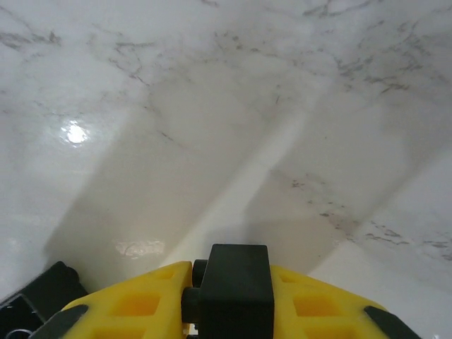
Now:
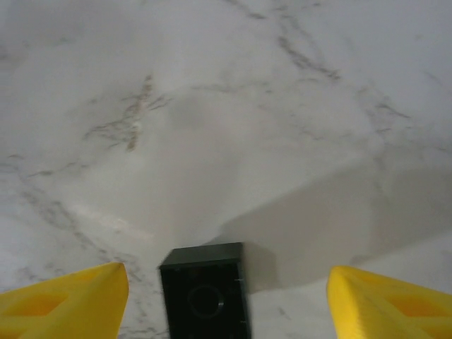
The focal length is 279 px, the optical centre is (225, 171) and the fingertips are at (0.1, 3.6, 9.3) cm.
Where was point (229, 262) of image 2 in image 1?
[14, 298]
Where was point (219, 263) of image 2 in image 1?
[6, 303]
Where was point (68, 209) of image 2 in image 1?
out of view
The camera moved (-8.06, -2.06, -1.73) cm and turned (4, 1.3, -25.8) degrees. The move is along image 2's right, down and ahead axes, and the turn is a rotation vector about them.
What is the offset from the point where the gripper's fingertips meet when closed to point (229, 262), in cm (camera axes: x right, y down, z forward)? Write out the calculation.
In image 1: (14, 298)
Lens distortion: small
Corrected for the turn = (14, 298) rotated by (-4, -1.3, 25.8) degrees = (-41, 212)
Shift in x = -41 - 229 = -270 px
Pixels from centre = -41 - 225 = -266 px
Depth = (focal length * move right - pixels from centre * move ahead) / shift = (279 * (-8.06) - (-266) * (-1.73)) / (-270) = (-2248.74 - 460.18) / (-270) = -2708.92 / (-270) = 10.0 cm
Right of the camera = (x - centre x) * depth / focal length = (229 - 225) * 10.0 / 279 = 0.1 cm
Down from the camera = (y - centre y) * depth / focal length = (262 - 171) * 10.0 / 279 = 3.3 cm
Offset = (right, down, depth) - fingertips = (0.1, 3.3, 10.0) - (0.1, 3.6, 9.3) = (0.0, -0.3, 0.7) cm
If I closed now, would that point be between the fingertips? maybe
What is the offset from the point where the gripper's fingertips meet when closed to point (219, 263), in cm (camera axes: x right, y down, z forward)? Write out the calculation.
In image 1: (6, 303)
Lens distortion: small
Corrected for the turn = (6, 303) rotated by (-4, -1.3, 25.8) degrees = (-51, 213)
Shift in x = -51 - 219 = -270 px
Pixels from centre = -51 - 225 = -276 px
Depth = (focal length * move right - pixels from centre * move ahead) / shift = (279 * (-8.06) - (-276) * (-1.73)) / (-270) = (-2248.74 - 477.48) / (-270) = -2726.22 / (-270) = 10.1 cm
Right of the camera = (x - centre x) * depth / focal length = (219 - 225) * 10.1 / 279 = -0.2 cm
Down from the camera = (y - centre y) * depth / focal length = (263 - 171) * 10.1 / 279 = 3.3 cm
Offset = (right, down, depth) - fingertips = (-0.2, 3.3, 10.1) - (0.1, 3.6, 9.3) = (-0.3, -0.3, 0.8) cm
If I closed now, would that point be between the fingertips? maybe
